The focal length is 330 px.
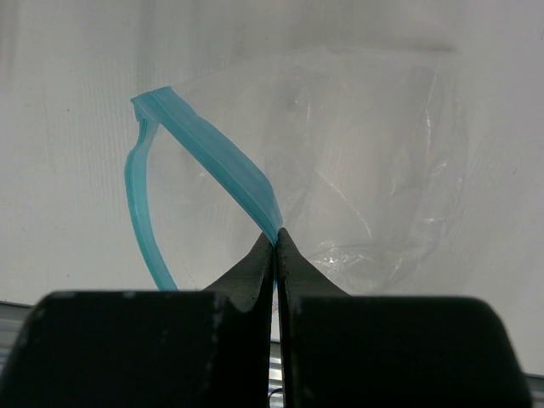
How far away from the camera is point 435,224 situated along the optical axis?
356 mm

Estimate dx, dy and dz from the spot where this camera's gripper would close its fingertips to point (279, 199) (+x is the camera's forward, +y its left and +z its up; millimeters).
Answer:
(192, -5, 16)

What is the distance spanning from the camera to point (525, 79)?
303 millimetres

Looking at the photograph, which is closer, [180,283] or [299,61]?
[299,61]

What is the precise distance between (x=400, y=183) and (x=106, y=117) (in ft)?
0.960

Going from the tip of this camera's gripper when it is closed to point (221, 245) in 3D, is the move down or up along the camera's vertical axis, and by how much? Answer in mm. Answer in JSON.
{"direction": "down", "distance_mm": 34}

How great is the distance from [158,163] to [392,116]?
22.9 centimetres

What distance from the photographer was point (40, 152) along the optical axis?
12.62 inches

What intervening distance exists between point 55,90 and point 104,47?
0.062m

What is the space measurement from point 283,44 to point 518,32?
0.676ft

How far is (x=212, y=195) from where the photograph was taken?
340 mm

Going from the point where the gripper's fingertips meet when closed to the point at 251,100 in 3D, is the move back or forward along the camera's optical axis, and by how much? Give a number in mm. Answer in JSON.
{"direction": "forward", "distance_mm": 156}

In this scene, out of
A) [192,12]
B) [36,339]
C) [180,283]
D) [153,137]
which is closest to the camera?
[36,339]

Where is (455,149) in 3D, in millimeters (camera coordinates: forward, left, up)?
(326, -177, 48)

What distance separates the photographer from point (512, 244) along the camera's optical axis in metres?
0.369

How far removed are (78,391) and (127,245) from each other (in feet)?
1.191

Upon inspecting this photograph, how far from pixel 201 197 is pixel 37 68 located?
18.3 centimetres

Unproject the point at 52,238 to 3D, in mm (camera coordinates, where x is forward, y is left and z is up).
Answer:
(357, 243, -44)

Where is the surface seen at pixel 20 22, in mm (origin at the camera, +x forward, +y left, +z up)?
(280, 216, 148)

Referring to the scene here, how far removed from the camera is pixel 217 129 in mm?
315

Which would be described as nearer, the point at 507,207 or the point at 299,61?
the point at 299,61

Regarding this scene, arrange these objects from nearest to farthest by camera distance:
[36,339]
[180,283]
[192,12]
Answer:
1. [36,339]
2. [192,12]
3. [180,283]

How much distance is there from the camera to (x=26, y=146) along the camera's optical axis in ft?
1.045

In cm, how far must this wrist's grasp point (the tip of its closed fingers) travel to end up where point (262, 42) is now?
20.5

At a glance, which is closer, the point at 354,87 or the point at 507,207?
the point at 354,87

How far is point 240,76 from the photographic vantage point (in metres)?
0.297

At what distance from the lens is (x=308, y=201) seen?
13.50 inches
